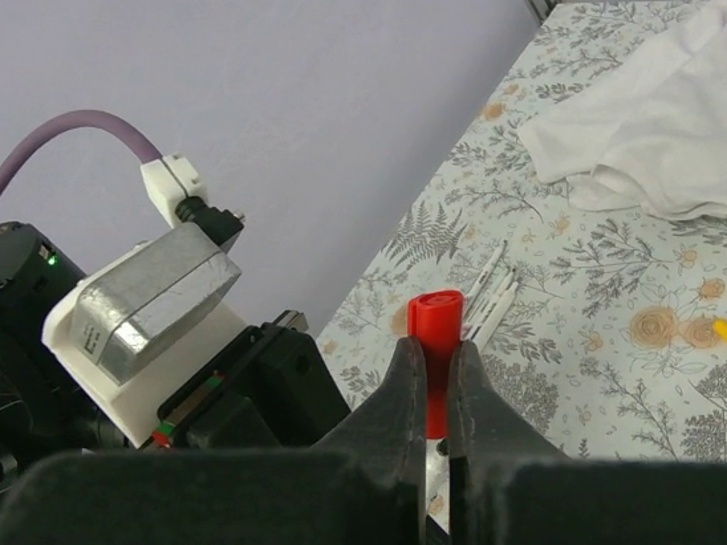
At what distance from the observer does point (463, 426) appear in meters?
0.09

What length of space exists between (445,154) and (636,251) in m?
0.38

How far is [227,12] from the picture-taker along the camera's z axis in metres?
0.62

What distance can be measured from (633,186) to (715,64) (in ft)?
0.49

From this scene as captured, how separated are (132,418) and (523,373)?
388 millimetres

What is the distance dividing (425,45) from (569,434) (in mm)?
527

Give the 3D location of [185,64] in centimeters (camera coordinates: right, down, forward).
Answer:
(-17.9, -21.2, 62.0)

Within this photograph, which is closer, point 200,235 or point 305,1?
point 200,235

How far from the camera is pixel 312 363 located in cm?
22.6

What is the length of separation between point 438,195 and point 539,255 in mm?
195

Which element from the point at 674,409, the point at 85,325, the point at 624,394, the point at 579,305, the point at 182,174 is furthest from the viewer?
the point at 579,305

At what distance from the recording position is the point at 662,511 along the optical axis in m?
0.03

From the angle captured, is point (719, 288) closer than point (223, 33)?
Yes

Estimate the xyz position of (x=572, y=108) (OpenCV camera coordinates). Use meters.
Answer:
(0.237, -0.187, 0.630)

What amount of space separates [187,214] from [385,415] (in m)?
0.13

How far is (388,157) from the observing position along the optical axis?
0.77 meters

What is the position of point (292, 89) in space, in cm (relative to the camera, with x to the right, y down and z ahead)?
(-7.9, -21.0, 68.2)

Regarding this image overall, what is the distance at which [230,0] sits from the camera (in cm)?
62.1

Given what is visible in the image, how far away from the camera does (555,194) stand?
0.60m

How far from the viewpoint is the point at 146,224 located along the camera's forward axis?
2.142 ft

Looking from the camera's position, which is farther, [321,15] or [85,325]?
[321,15]

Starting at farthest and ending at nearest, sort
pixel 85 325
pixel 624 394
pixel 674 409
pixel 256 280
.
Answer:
pixel 256 280, pixel 624 394, pixel 674 409, pixel 85 325

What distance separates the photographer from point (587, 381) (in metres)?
0.47
